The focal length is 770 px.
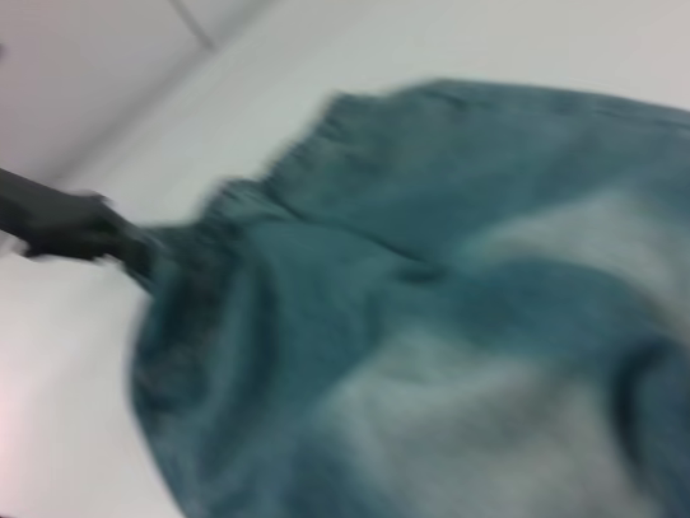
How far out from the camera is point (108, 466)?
0.486 metres

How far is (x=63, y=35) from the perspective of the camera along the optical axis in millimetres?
818

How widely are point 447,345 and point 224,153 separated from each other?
385 millimetres

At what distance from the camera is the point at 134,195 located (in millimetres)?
745

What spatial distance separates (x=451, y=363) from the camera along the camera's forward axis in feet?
1.222

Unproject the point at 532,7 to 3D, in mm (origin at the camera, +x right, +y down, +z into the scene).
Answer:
(140, -188, 581)

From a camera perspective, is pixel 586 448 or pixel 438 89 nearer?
pixel 586 448

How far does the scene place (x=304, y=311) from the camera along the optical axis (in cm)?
47.1

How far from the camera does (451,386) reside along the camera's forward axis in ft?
1.200

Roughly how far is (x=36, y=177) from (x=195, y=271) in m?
0.401

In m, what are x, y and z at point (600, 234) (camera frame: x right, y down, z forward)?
(0.123, -0.012, 0.376)

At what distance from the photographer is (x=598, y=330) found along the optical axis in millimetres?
339

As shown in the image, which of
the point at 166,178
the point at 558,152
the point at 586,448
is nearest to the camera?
the point at 586,448

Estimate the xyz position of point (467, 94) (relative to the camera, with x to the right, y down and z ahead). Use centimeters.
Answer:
(8.5, -11.4, 53.6)

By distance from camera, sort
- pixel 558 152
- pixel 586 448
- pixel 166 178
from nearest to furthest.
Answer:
pixel 586 448, pixel 558 152, pixel 166 178

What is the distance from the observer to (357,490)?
14.32 inches

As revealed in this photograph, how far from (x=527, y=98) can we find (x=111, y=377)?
1.131 ft

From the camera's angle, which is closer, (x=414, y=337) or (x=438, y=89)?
(x=414, y=337)

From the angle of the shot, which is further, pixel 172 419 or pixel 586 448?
pixel 172 419

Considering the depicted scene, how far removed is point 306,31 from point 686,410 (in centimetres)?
59.6

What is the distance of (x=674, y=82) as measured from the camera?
0.440 m

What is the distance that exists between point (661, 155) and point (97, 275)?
0.470 m

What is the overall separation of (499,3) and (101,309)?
40.2 centimetres
